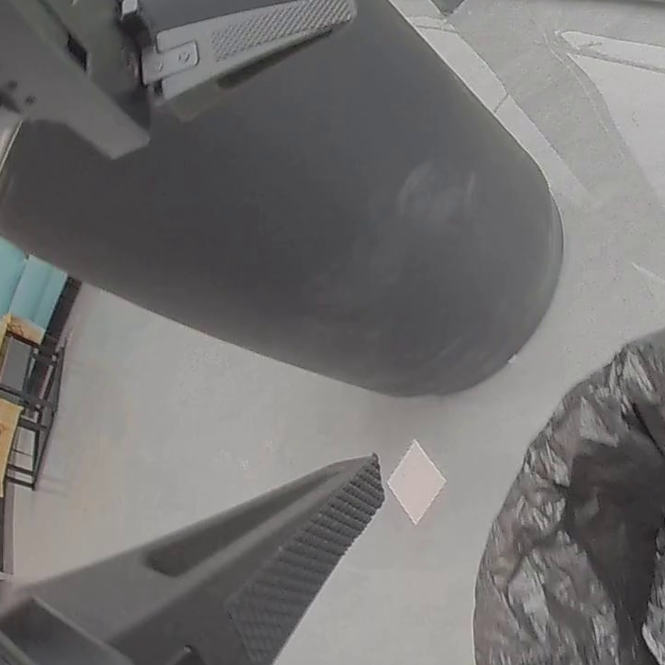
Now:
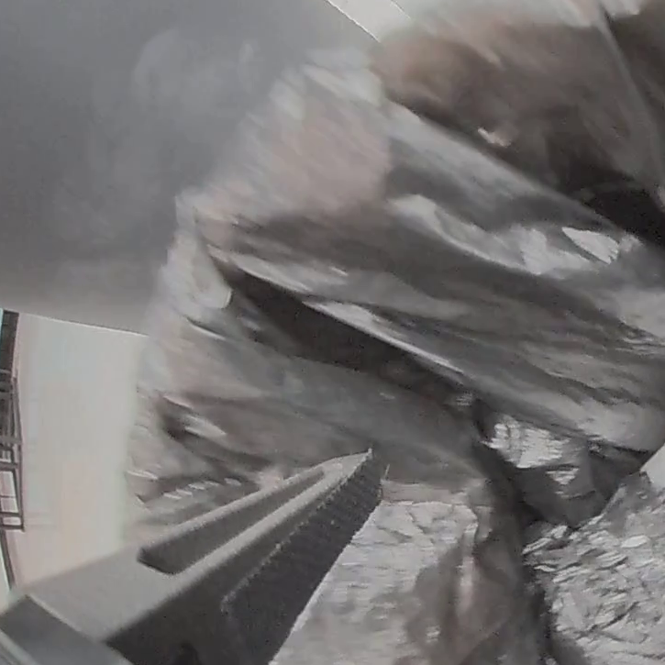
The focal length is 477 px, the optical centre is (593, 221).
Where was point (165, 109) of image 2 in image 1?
[415, 222]
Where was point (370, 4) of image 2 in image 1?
[516, 119]
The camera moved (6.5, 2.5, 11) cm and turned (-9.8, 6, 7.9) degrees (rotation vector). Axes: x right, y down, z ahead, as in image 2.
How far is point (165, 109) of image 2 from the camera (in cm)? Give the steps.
Same point in image 1: (415, 222)
Lens distortion: too large to triangulate
Depth by eye ≈ 19.5 cm
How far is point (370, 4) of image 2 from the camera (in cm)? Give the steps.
Same point in image 1: (516, 119)
Lens distortion: too large to triangulate
Depth by eye ≈ 51.0 cm
